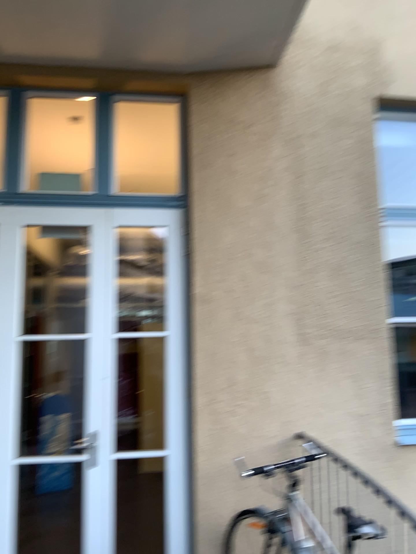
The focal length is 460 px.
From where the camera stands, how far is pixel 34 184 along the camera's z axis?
332 cm

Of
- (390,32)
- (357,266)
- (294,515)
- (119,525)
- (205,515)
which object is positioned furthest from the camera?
(119,525)

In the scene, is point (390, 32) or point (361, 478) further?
point (390, 32)

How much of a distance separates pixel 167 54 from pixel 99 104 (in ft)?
2.04

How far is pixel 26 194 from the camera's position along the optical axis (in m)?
3.18

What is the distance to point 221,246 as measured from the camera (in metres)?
3.14

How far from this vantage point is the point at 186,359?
126 inches

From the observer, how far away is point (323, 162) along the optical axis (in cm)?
330

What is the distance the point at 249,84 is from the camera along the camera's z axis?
131 inches

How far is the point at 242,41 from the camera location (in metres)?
3.07

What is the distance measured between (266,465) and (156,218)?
5.97 ft

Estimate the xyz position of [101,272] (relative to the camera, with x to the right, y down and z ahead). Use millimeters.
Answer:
(-724, 12, 3172)

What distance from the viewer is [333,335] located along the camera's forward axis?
10.3 ft

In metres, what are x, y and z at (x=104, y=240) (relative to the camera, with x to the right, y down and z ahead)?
(-0.72, -0.21, 3.20)

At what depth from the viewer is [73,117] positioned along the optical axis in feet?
12.6

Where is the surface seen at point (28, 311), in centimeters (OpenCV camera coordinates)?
(-122, 28, 315)

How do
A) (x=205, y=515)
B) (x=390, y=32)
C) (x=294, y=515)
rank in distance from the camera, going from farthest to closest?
(x=390, y=32), (x=205, y=515), (x=294, y=515)

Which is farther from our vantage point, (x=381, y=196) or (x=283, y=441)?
(x=381, y=196)

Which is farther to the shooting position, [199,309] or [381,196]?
[381,196]

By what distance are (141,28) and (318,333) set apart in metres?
2.25

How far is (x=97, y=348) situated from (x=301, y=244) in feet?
5.13

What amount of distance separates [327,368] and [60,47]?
108 inches

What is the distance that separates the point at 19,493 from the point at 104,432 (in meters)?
2.55
